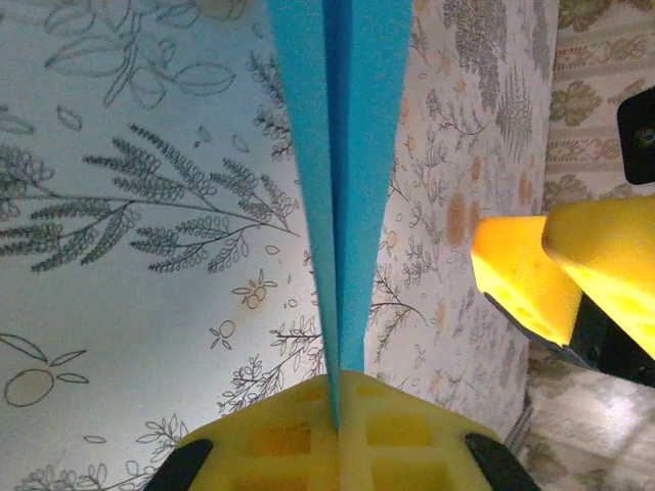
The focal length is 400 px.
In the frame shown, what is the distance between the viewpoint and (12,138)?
78 mm

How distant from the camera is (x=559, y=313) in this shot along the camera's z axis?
16.0 cm

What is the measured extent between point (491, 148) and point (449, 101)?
0.348 feet

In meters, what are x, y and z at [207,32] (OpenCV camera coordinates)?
(-0.035, -0.060, 0.111)

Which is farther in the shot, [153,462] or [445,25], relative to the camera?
[445,25]

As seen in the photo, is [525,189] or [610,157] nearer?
[525,189]

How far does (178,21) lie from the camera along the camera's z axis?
4.10 inches

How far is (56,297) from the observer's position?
8.7 cm

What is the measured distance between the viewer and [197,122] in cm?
11.1

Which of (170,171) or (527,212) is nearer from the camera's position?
(170,171)

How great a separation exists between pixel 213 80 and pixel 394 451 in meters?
0.105

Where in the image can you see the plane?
(343,153)

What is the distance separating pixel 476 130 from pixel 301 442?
29.1 cm

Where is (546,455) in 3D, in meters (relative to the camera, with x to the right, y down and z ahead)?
(0.339, 0.330, 0.622)

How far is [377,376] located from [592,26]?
65.3 centimetres

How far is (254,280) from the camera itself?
133mm

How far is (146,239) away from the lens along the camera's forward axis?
10.2 centimetres

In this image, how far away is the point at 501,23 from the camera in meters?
0.338
